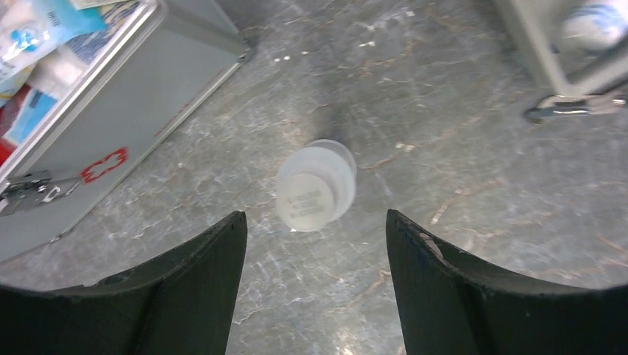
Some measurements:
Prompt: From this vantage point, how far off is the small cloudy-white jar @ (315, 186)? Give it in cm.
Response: 14.7 cm

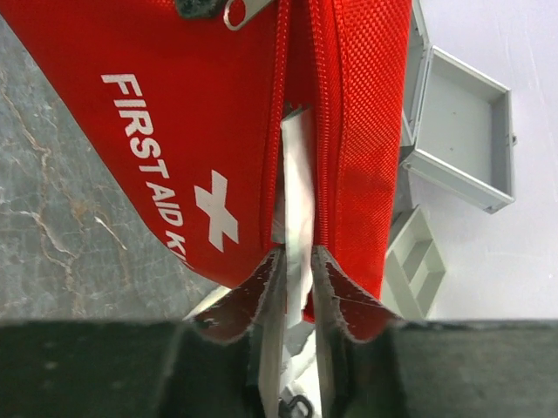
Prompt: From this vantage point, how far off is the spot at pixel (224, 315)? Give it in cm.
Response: 8.0 cm

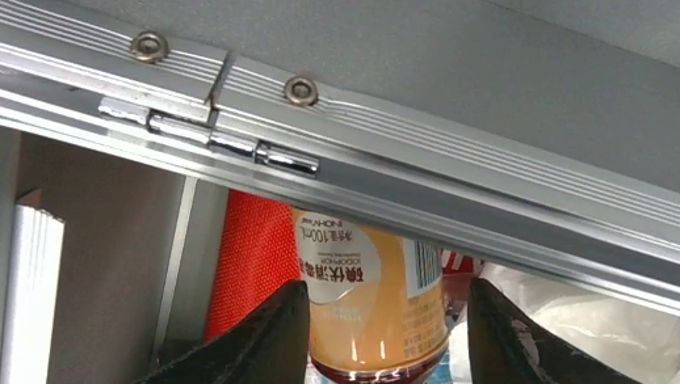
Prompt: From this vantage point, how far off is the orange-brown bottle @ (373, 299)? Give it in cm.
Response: 15.7 cm

